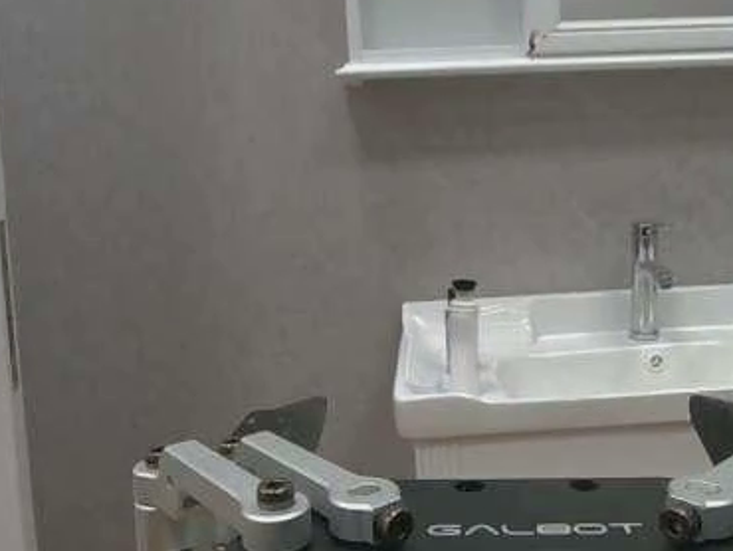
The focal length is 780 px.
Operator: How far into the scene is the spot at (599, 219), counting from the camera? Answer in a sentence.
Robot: I'd estimate 1.27 meters.
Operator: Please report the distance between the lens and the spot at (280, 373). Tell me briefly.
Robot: 1.35 meters or so.
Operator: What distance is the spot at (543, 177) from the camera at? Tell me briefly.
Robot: Looks like 1.27 meters.
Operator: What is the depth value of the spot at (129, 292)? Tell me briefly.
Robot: Depth: 1.35 meters.
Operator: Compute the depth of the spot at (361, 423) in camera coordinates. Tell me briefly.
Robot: Looks like 1.35 meters.
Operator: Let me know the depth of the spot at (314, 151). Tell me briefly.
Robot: Approximately 1.29 meters.
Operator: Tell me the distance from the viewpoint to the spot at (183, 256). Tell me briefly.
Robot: Estimated at 1.33 meters.
